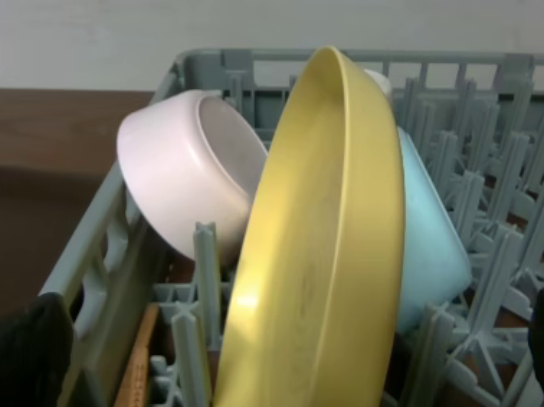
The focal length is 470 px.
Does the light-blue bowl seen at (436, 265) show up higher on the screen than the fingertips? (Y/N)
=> Y.
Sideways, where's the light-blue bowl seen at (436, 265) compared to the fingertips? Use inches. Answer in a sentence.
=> The left/right displacement of the light-blue bowl seen at (436, 265) relative to the tool tip is 2.7 in to the right.
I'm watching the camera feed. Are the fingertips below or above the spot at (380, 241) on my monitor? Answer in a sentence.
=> The fingertips appear below the spot at (380, 241) in the picture.
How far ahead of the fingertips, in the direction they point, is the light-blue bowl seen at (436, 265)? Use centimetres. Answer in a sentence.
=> Moving straight along its axis, the tool tip reaches the level of the light-blue bowl seen at (436, 265) after 11.1 cm.
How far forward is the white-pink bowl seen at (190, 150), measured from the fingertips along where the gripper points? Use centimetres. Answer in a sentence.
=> Looking down the gripper's axis, the fingertips are behind the white-pink bowl seen at (190, 150) by 17.3 cm.
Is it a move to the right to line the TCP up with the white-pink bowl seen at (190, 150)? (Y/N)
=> N
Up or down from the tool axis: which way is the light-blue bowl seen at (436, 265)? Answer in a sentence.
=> To aim directly at the light-blue bowl seen at (436, 265), the end effector must shift, in its own frame, down.
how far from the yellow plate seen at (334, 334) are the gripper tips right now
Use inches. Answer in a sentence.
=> The distance separating the yellow plate seen at (334, 334) from the fingertips is 0.4 in.
